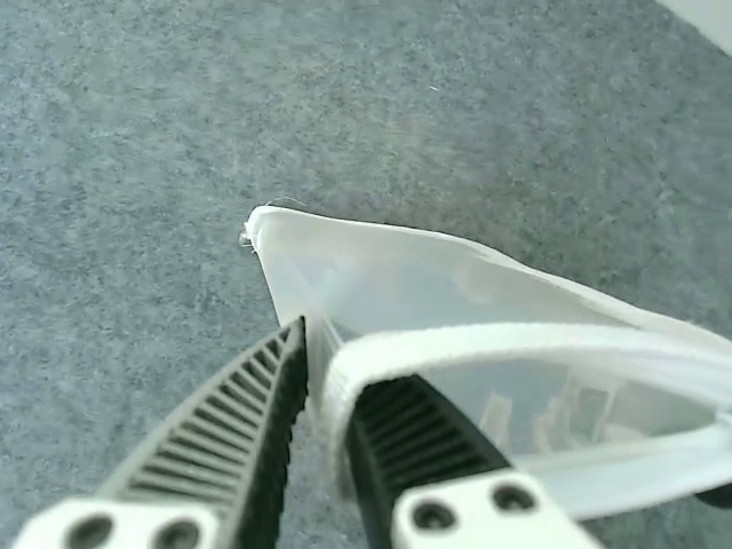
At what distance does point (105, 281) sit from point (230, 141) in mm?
103

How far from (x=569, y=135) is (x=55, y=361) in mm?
319

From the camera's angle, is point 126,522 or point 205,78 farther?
point 205,78

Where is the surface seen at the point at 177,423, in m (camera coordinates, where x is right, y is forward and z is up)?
(-0.034, 0.095, -0.026)

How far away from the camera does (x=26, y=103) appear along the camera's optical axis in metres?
0.28

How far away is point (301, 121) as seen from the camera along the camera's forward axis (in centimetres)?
29.9

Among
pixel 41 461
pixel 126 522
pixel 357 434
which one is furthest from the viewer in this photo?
pixel 41 461

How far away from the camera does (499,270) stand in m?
0.27

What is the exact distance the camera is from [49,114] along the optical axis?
28.4 cm

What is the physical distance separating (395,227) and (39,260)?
0.628ft

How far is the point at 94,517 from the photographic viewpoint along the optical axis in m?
0.07

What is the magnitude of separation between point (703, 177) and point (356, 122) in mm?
219

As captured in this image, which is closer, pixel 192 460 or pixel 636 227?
pixel 192 460

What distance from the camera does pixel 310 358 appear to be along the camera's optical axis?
0.14 metres

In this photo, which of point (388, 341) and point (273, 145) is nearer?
point (388, 341)

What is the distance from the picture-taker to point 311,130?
29.9cm

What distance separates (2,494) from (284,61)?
0.28 metres

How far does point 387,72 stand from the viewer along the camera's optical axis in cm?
30.6

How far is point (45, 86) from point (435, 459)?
0.996ft

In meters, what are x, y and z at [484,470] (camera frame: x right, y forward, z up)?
(0.019, 0.084, -0.031)

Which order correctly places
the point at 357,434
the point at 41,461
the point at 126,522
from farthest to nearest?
the point at 41,461 → the point at 357,434 → the point at 126,522

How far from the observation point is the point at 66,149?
28.3cm

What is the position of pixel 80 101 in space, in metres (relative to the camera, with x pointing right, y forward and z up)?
(-0.157, 0.286, 0.098)
